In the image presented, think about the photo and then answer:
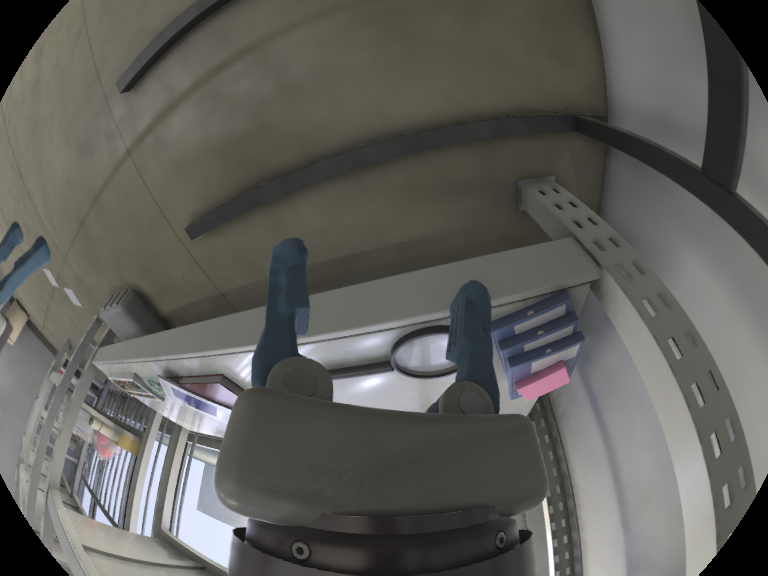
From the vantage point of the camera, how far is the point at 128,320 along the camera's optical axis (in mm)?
388

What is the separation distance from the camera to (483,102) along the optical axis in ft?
0.747

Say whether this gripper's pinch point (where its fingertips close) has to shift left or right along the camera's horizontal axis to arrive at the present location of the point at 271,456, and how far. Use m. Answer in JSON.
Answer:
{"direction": "left", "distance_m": 0.019}

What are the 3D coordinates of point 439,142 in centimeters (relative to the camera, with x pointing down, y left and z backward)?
(-16.0, -6.1, -24.7)

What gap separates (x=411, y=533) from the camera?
0.085ft

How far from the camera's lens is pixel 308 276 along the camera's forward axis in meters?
0.406

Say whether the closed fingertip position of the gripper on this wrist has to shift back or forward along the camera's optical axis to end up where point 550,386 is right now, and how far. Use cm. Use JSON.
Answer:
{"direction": "forward", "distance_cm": 8.6}

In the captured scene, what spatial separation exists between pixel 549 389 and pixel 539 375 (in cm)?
4.3

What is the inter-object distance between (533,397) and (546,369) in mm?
52

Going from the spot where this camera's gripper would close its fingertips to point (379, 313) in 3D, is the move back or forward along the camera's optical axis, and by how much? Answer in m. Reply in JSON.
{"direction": "forward", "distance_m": 0.085}

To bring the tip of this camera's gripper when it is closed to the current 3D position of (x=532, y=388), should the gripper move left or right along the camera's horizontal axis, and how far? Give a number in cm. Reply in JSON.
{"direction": "right", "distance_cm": 14.3}

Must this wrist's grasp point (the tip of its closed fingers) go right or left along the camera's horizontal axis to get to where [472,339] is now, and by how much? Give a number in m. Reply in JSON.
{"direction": "right", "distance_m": 0.034}

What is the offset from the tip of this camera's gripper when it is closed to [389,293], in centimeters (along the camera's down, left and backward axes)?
(1.0, -0.4, -9.9)

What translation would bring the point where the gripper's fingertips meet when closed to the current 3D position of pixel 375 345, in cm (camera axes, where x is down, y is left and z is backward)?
(5.5, 0.8, -9.6)

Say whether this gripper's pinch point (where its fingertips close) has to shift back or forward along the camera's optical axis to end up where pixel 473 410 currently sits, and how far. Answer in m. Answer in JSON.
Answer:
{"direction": "back", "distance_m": 0.055}

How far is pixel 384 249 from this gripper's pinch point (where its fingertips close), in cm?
25.5

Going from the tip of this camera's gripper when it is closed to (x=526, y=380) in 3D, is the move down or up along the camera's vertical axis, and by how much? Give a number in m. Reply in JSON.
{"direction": "down", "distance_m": 0.092}

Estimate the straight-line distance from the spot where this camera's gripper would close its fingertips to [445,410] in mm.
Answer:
72

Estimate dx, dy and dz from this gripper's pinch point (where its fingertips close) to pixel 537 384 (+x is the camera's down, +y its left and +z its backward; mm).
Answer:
(97, -145, -78)

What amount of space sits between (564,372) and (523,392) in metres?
0.045
